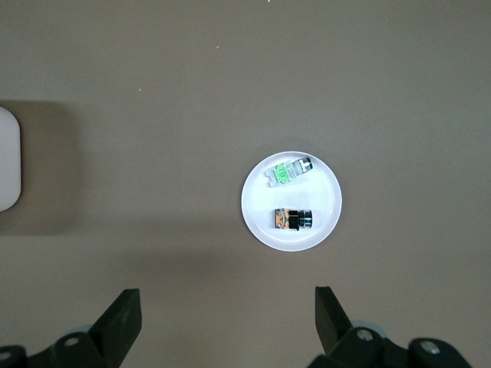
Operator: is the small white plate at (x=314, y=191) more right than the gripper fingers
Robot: Yes.
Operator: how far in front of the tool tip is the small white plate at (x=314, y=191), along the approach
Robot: 39.4 centimetres.
